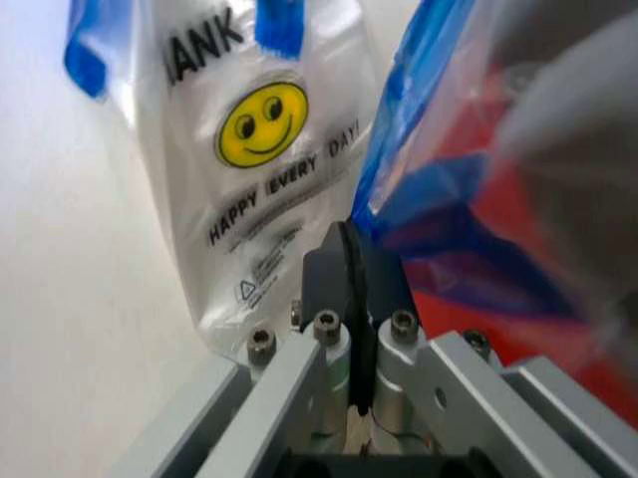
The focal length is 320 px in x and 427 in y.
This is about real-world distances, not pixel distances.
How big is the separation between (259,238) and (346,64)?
190mm

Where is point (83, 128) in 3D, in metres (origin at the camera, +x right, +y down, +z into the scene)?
(-0.216, -0.079, 0.296)

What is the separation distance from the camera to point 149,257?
0.34m

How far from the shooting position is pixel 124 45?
251 mm

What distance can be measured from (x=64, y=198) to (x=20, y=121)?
55 millimetres

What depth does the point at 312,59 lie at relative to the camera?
0.36m

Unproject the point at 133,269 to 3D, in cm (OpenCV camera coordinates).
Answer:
(-19.2, 2.1, 33.6)

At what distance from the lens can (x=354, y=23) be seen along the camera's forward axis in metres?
0.39

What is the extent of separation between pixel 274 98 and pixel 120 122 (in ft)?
0.52

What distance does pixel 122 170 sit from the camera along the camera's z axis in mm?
318

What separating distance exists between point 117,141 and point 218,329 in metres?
0.18

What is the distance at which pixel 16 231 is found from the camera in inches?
11.01

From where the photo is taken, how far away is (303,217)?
1.362 ft

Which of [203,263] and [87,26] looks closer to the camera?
[87,26]

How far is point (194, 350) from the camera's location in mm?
387

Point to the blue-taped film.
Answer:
[478, 199]
